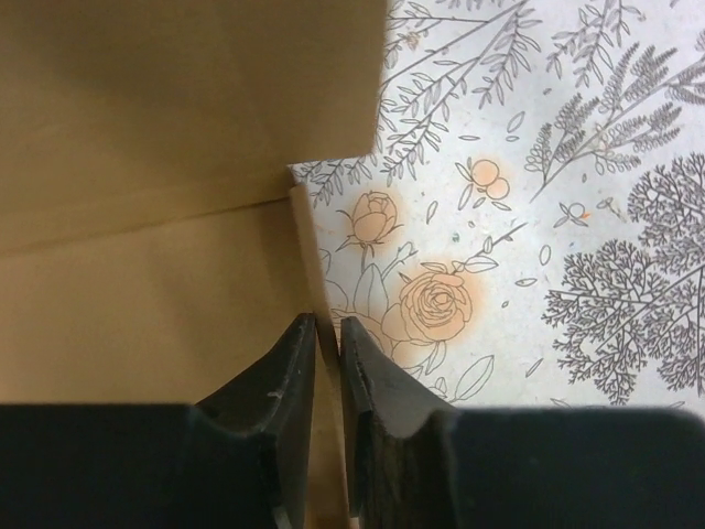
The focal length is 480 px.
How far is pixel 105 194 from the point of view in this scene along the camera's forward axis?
146 millimetres

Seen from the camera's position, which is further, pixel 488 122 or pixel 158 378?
pixel 488 122

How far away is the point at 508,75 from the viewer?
17.9 centimetres

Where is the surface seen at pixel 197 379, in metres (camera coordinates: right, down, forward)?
(-0.052, 0.039, 0.158)

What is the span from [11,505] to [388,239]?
0.510 feet

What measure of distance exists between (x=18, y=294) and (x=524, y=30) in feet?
0.666

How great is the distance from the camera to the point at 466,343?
0.587ft

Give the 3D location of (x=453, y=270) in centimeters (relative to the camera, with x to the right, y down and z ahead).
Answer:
(3.7, 0.2, 17.9)

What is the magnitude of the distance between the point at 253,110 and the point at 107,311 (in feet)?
0.291

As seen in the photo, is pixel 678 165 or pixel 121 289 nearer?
pixel 121 289

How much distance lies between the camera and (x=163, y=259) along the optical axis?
0.154 meters

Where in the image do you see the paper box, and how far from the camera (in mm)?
[79, 220], 151 mm

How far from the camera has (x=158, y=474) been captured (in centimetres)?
3.0

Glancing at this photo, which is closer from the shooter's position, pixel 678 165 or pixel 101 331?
pixel 101 331

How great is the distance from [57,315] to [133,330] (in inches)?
1.04

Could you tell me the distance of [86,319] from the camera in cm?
15.5

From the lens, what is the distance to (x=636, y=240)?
181 millimetres

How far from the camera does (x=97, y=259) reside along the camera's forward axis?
154mm
